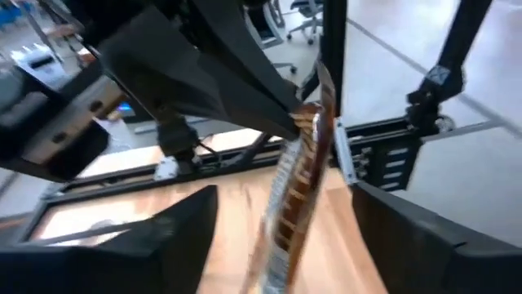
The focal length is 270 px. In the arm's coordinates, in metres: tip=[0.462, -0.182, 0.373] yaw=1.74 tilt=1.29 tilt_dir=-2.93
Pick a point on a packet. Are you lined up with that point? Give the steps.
Packet: at (294, 188)
Where the gripper would land, going straight down: (287, 195)
Gap right in the picture ≈ 0.003 m
Gap up in the picture ≈ -0.005 m, ignoring height (the point only appears above the landing spot because of the viewpoint)
Picture right, in the arm's axes = (cos(yaw), sin(yaw)) = (cos(1.74), sin(1.74)) = (-0.168, 0.986)
Picture up, in the arm's axes = (-sin(yaw), cos(yaw)) = (-0.986, -0.168)
Move = gap right · picture right + gap up · picture up = 0.003 · (-0.168, 0.986) + (-0.005) · (-0.986, -0.168) = (0.004, 0.004) m
New position = tip + move = (0.462, -0.182) + (0.004, 0.004) = (0.466, -0.178) m
Distance to move = √(0.004² + 0.004²) = 0.006 m
Lined up (within 0.02 m)? 0.006 < 0.02, so yes
